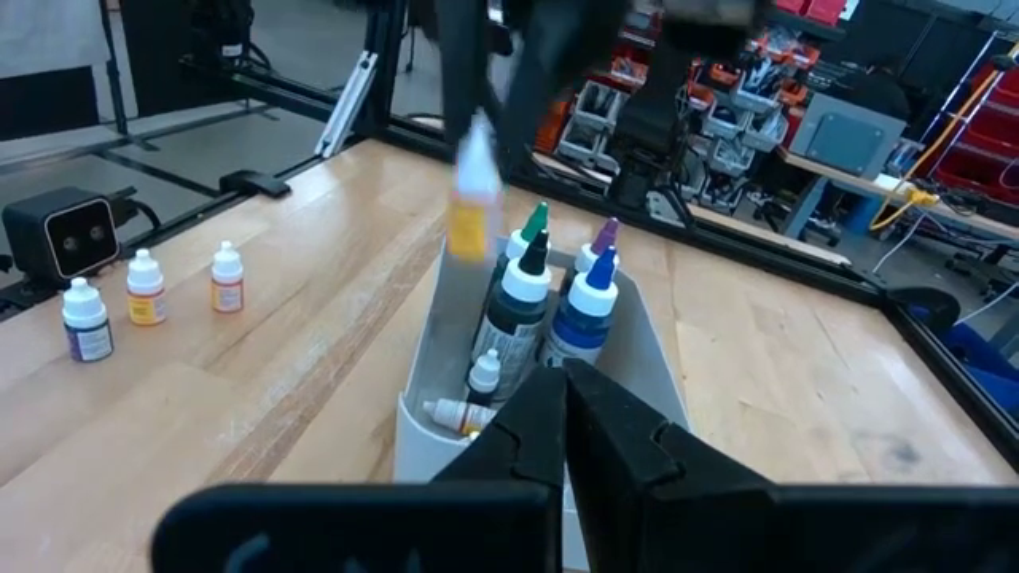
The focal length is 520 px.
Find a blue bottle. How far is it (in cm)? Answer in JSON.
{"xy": [581, 323], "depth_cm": 30.3}
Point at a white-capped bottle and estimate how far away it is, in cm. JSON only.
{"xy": [228, 269], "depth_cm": 32.8}
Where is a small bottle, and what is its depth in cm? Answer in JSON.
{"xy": [86, 320], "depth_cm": 26.8}
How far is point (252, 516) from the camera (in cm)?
3.5
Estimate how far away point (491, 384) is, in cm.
30.8
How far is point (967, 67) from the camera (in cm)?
330.1
